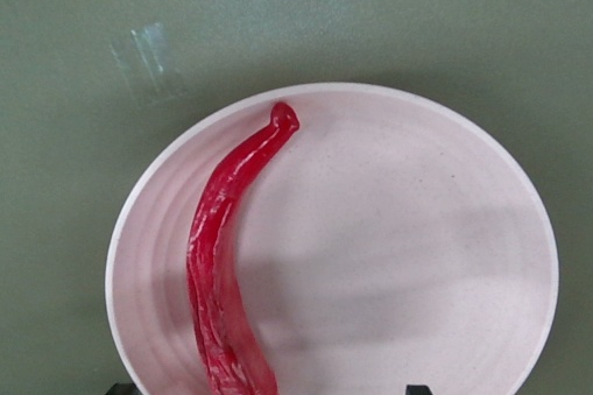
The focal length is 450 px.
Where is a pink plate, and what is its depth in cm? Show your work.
Position in the image: (397, 253)
Endpoints: (106, 280), (557, 280)
Span in pixels = 557 - 106 = 451 px
Actual span ≈ 19.2 cm
Depth = focal length * actual span / span in pixels = 450 * 19.2 / 451 = 19.2 cm
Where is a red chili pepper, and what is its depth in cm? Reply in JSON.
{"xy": [242, 381], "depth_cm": 20.4}
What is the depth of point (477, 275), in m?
0.213
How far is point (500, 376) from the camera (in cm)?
21.6
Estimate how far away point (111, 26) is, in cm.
18.1
